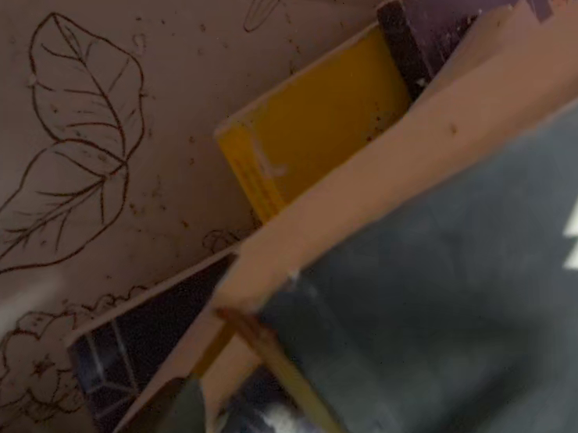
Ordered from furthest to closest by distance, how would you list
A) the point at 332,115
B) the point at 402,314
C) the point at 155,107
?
the point at 155,107 → the point at 332,115 → the point at 402,314

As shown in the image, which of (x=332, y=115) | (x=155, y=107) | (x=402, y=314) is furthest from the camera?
(x=155, y=107)

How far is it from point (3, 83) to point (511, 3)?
16.8 centimetres

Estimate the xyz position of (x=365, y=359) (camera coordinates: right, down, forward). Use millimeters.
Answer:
(13, 21, 90)

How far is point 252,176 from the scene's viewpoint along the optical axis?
13.7 centimetres

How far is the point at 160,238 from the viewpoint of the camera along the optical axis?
172mm

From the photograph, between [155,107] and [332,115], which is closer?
[332,115]

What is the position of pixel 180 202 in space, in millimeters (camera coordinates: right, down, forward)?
(-32, -6, 174)

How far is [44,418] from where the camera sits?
0.16 metres

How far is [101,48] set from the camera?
16.1 centimetres

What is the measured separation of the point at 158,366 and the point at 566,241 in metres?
0.10

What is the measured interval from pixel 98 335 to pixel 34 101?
2.41 inches

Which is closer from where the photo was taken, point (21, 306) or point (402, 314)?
point (402, 314)

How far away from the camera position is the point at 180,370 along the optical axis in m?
0.14

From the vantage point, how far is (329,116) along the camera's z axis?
0.14 m

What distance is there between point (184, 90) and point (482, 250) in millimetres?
117

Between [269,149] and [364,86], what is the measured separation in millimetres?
40

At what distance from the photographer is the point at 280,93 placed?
136 millimetres

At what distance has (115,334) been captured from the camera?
0.14 meters

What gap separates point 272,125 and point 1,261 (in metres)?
0.08

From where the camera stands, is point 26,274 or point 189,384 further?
point 26,274

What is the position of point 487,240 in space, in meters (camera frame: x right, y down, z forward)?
(0.033, 0.004, 0.085)

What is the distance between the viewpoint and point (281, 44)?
0.612 ft
